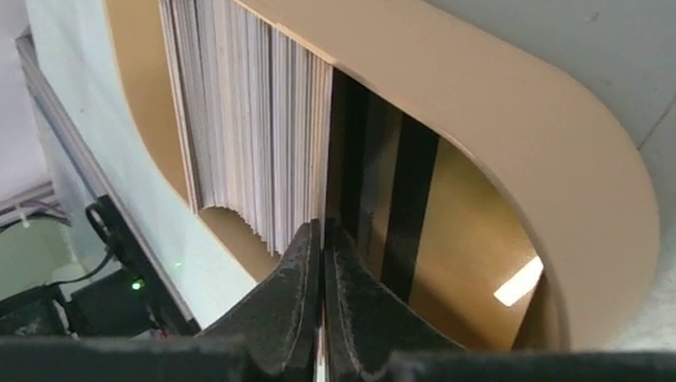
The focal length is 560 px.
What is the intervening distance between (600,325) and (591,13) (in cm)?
6.1

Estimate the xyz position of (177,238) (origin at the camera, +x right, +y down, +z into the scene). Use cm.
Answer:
(-11.7, 3.4, 40.7)

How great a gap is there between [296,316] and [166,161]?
0.154 meters

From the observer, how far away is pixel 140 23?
20.5 cm

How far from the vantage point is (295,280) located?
3.98 inches

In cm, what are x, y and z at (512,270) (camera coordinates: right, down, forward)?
(4.4, 2.0, 14.3)

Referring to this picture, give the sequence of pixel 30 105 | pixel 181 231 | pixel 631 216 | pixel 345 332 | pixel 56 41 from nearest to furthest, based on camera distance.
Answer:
pixel 345 332, pixel 631 216, pixel 181 231, pixel 56 41, pixel 30 105

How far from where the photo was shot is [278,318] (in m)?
0.084

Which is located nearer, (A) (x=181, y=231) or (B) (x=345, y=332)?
(B) (x=345, y=332)

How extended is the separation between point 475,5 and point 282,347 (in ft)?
0.313

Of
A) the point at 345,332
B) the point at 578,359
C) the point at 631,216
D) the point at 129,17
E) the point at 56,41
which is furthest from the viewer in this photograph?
the point at 56,41

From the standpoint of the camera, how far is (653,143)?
112mm

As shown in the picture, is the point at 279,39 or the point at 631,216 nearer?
the point at 631,216

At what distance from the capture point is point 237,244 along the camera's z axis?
0.193 m

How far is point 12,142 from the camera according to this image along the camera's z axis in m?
0.697

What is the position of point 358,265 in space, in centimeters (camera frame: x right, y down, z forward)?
(0.4, 1.4, 10.9)

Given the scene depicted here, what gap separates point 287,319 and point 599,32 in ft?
0.272

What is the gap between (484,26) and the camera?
0.131 meters

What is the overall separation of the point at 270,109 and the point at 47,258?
88.8 cm

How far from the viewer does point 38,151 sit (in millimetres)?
736

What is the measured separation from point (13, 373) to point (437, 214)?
0.130m

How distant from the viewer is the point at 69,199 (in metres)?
0.718

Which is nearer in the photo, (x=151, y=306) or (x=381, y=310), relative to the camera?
(x=381, y=310)
